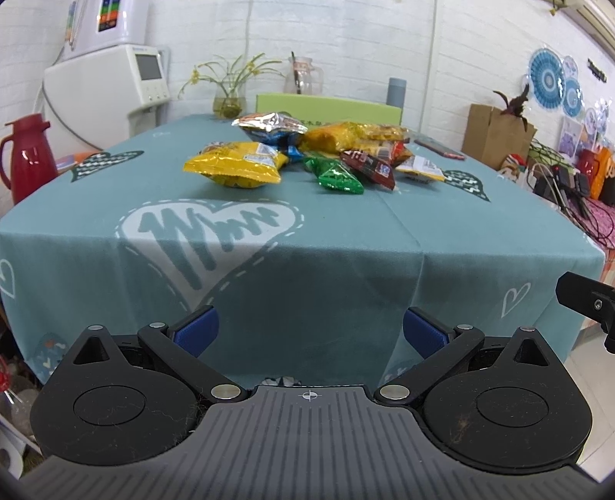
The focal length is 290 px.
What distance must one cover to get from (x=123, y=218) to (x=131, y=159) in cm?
24.5

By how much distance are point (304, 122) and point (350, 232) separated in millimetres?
358

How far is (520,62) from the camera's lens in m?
0.852

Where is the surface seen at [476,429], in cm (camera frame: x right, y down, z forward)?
(3.4, 4.0, 4.4)

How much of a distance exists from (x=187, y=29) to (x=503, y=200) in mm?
1105

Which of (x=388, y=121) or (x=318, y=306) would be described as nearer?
(x=318, y=306)

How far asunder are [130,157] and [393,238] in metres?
0.444

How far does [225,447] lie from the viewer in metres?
0.042

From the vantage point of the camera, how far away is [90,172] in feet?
1.107

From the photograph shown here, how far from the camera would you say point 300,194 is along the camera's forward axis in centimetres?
30.5

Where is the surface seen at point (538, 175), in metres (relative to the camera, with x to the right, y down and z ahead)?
(0.765, -0.227, 0.736)

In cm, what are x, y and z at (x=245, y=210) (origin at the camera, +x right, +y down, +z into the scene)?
(-6.3, -2.8, 25.8)

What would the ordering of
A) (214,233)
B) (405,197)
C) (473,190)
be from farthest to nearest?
(473,190) → (405,197) → (214,233)

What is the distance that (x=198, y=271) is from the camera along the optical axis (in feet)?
0.693

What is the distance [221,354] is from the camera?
0.248 meters

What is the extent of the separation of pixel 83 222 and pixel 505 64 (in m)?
1.463

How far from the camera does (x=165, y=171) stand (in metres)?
0.345

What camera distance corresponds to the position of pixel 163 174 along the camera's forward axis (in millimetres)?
334

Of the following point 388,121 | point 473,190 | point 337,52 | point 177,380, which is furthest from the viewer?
point 337,52

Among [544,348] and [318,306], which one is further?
[318,306]

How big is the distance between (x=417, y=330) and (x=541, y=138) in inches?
61.07

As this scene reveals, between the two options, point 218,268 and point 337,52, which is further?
point 337,52

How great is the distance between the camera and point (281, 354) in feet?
0.818
